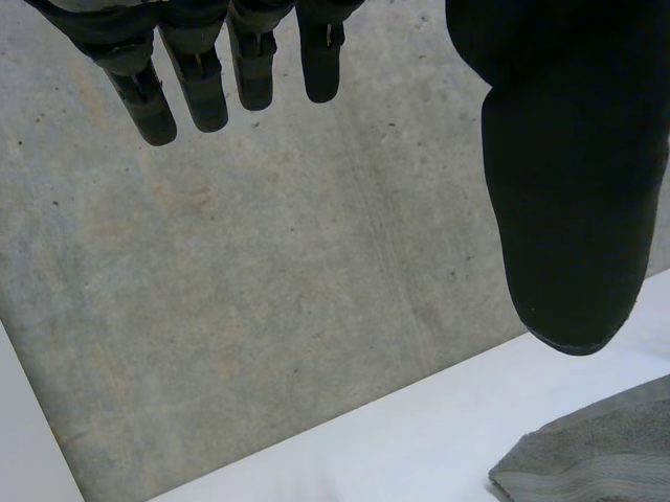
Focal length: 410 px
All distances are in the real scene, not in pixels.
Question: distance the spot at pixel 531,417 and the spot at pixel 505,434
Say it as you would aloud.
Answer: Five centimetres

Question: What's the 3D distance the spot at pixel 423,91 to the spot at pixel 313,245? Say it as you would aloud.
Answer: Thirty-two centimetres

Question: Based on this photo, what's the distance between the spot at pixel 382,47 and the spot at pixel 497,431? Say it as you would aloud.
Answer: Sixty centimetres

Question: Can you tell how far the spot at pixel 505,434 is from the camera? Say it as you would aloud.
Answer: Fifty-three centimetres

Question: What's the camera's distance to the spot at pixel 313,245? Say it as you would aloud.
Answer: Sixty-six centimetres

